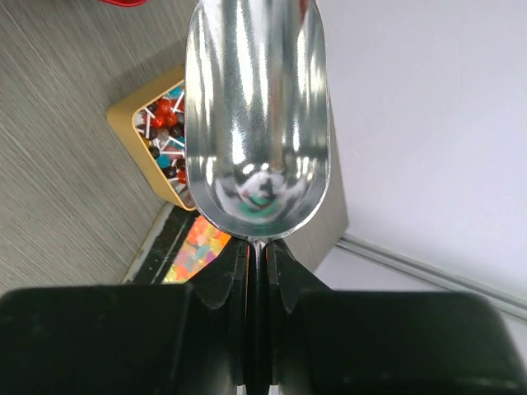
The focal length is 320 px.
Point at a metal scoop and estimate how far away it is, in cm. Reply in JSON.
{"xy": [257, 103], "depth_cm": 12.0}
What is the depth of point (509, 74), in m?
0.373
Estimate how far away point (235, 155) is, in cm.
12.3
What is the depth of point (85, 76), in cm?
26.6
